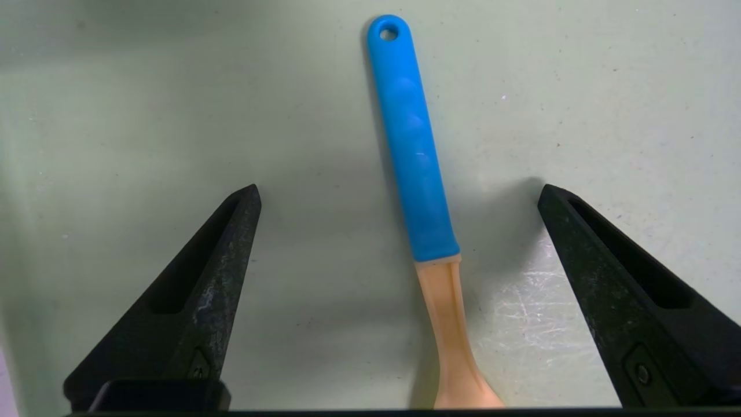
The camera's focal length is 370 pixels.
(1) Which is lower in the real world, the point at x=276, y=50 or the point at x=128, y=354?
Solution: The point at x=276, y=50
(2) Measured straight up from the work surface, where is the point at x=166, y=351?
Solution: About 6.3 cm
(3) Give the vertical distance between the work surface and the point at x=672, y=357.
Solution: About 6.0 cm
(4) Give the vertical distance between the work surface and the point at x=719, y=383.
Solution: About 6.6 cm
